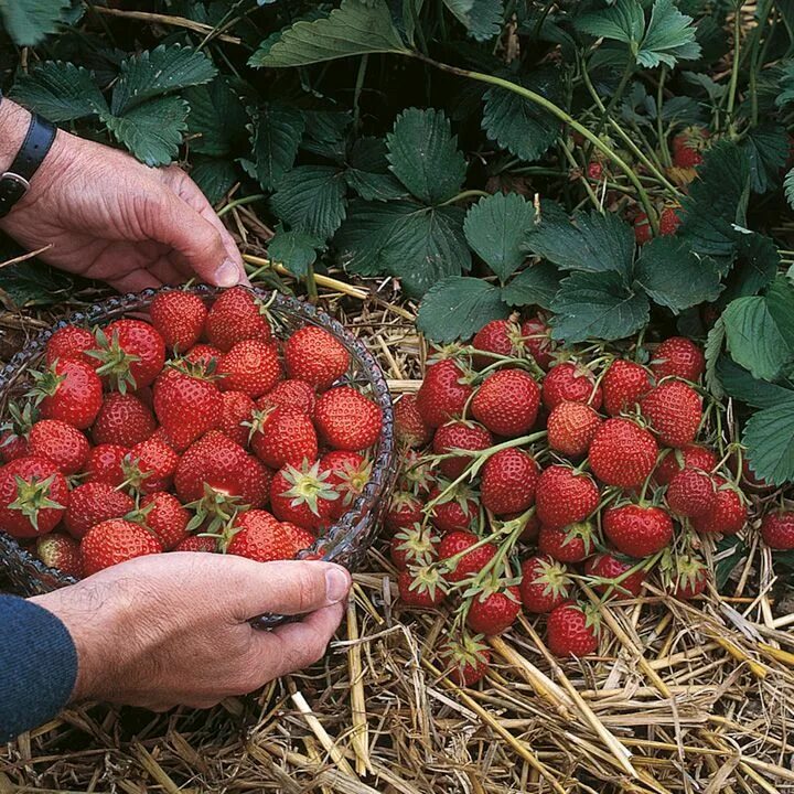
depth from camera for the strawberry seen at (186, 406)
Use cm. 96.7 centimetres
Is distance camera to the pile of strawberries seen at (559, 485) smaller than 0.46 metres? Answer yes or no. No
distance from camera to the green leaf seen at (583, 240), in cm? 107.8 centimetres
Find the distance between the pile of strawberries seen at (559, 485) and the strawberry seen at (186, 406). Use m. 0.243 metres
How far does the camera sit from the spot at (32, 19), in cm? 90.8 centimetres
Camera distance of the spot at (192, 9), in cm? 116.7 centimetres
